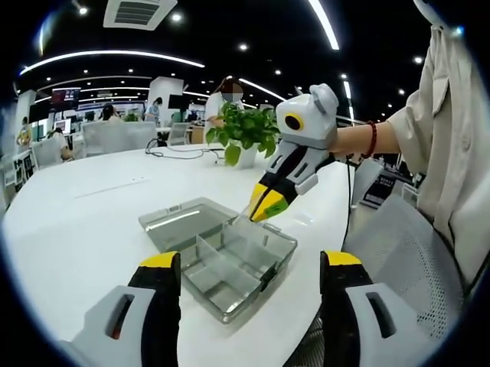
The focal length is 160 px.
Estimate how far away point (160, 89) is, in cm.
410.3
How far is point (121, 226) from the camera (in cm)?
24.4
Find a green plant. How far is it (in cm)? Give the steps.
Position in the image: (247, 126)
Edge pixels: (209, 131), (275, 140)
Span in the image = √((275 − 209)² + (140 − 131)²) = 67 px
Actual span ≈ 29.7 cm
Depth = focal length × actual span ÷ span in the image = 160 × 29.7 ÷ 67 = 70.9 cm
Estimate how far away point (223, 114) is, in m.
0.732
